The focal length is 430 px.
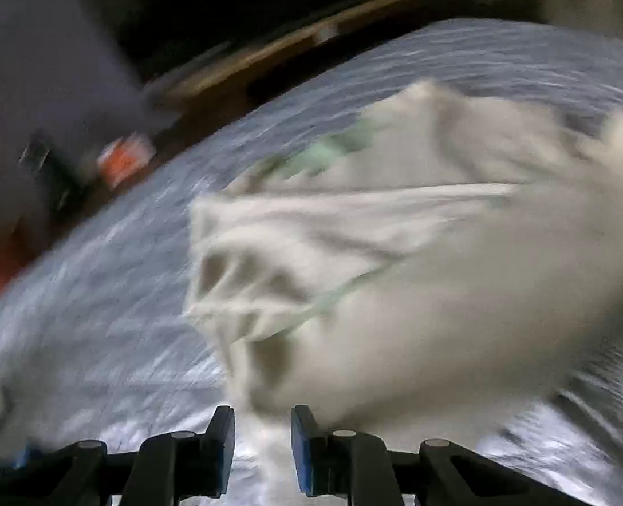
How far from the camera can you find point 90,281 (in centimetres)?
36.9

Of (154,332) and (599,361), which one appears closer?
(599,361)

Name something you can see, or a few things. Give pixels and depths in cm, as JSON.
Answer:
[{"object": "grey quilted bed", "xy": [104, 295], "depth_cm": 33.6}]

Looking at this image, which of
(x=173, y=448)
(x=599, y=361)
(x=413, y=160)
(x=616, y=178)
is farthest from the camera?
(x=413, y=160)

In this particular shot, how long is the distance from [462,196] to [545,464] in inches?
6.79

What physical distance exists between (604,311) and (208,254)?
0.253 metres

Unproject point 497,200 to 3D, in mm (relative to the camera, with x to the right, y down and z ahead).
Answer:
(114, -35, 247)

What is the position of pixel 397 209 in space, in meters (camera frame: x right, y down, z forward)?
(0.055, -0.029, 0.276)

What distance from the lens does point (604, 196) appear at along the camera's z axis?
0.218 m

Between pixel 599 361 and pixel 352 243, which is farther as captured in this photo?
pixel 352 243

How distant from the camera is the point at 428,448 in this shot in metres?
0.091

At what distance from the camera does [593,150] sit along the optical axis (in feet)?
0.831

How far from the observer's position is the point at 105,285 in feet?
1.145

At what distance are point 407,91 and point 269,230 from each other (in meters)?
0.213

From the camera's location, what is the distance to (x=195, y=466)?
89 mm

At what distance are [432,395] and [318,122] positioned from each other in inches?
12.94

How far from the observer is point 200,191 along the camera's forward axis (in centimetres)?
41.3

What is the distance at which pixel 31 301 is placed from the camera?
394 millimetres
